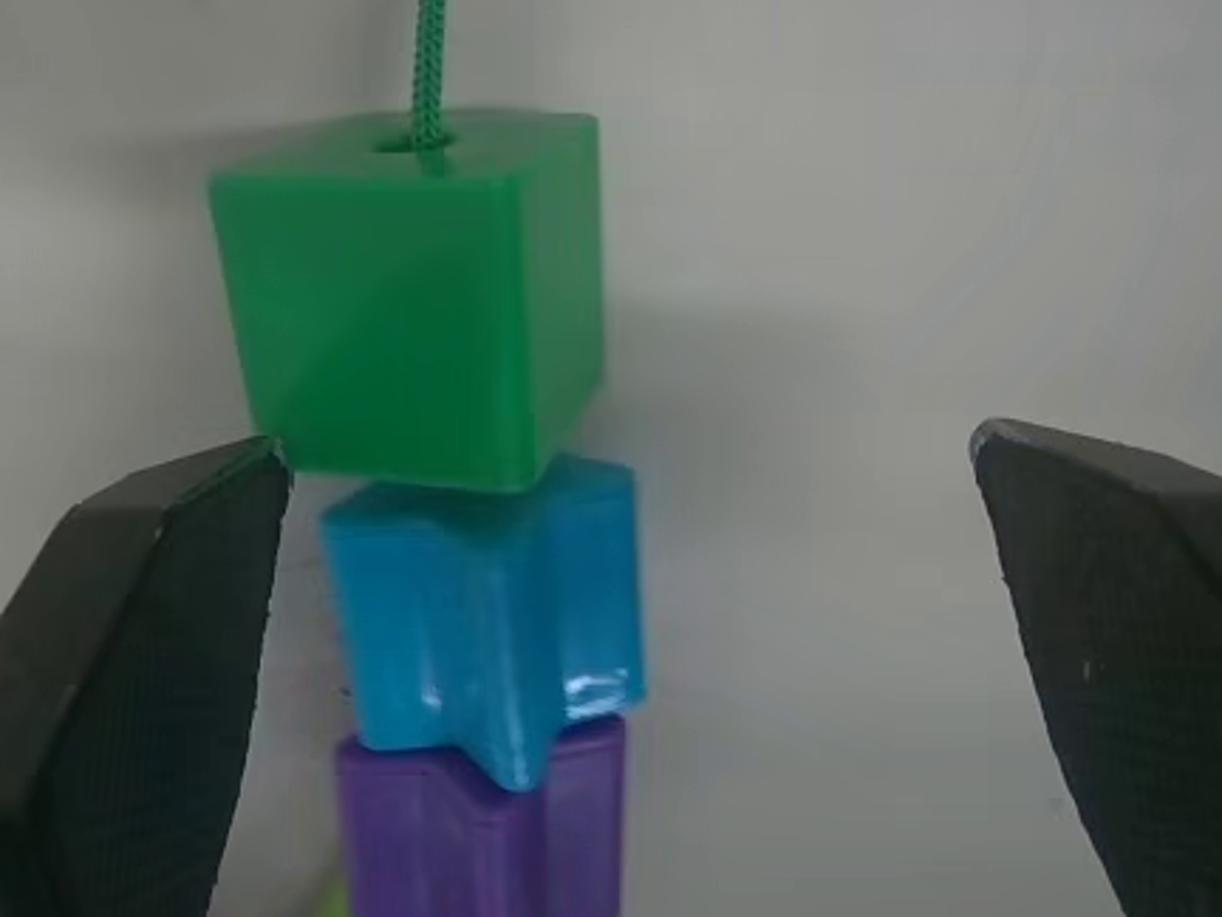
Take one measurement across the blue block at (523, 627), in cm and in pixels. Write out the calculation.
Physical span ≈ 3.3 cm
Edge pixels: (347, 653), (638, 611)
Span in the image = √((638 - 347)² + (653 - 611)²) = 294 px
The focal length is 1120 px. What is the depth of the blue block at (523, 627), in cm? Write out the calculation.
Distance from the camera = focal length × physical span / span in the image = 1120 × 3.3 / 294 = 12.6 cm
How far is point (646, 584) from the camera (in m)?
0.140
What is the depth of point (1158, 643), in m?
0.073
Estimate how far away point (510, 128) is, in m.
0.105
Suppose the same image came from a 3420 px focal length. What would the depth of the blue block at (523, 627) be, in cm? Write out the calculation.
Distance from the camera = focal length × physical span / span in the image = 3420 × 3.3 / 294 = 38.4 cm
